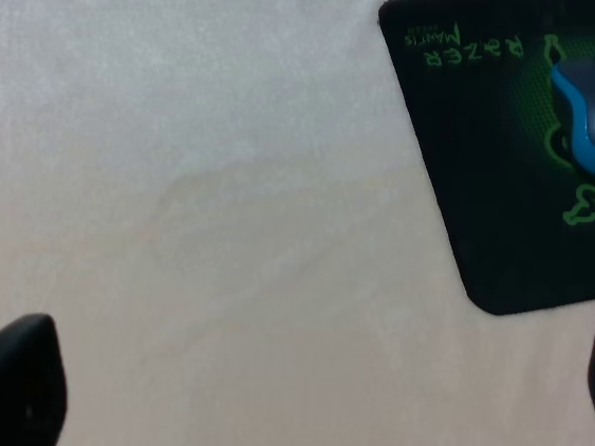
jaw tip to the mouse located at [593, 89] distance - 339 mm
